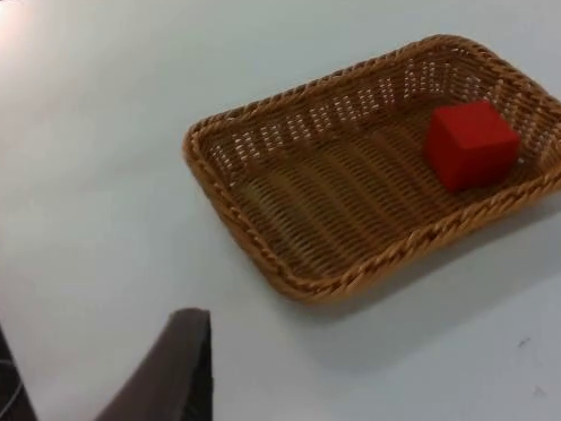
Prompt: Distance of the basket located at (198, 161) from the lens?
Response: Approximately 524 millimetres.

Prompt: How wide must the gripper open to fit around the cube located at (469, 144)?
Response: Approximately 75 millimetres.

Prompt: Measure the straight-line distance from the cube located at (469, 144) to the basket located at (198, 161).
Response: Approximately 207 millimetres.

